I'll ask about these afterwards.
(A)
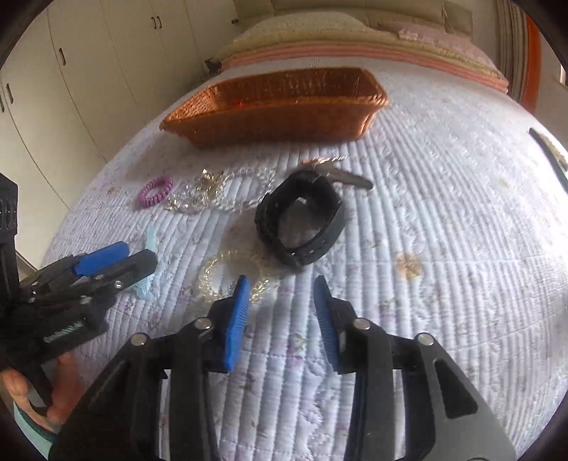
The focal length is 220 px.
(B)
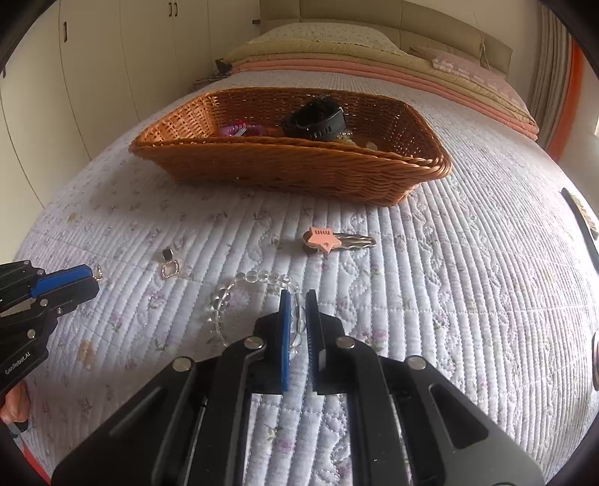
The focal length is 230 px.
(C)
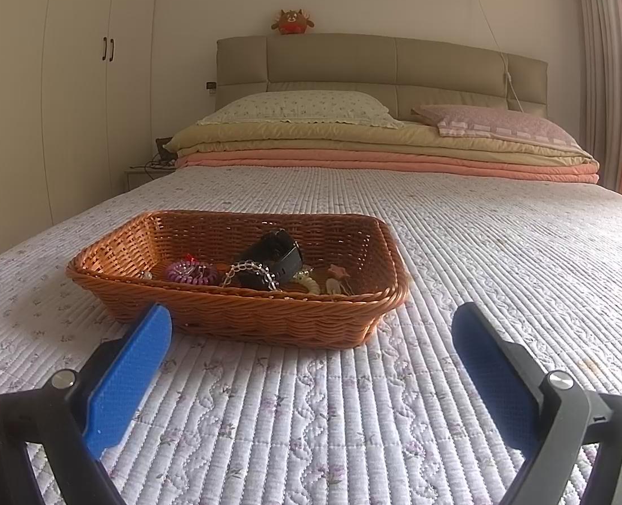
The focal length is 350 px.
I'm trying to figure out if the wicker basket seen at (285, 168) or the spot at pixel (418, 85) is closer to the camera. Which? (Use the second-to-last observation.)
The wicker basket seen at (285, 168).
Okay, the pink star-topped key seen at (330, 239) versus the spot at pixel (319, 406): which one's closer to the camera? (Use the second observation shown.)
The spot at pixel (319, 406).
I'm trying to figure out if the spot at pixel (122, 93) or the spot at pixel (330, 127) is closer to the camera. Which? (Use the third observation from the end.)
The spot at pixel (330, 127).
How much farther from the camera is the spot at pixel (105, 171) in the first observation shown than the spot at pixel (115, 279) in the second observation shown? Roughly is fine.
8 inches.
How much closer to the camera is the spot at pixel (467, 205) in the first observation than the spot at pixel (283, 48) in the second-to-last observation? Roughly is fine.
24 inches.
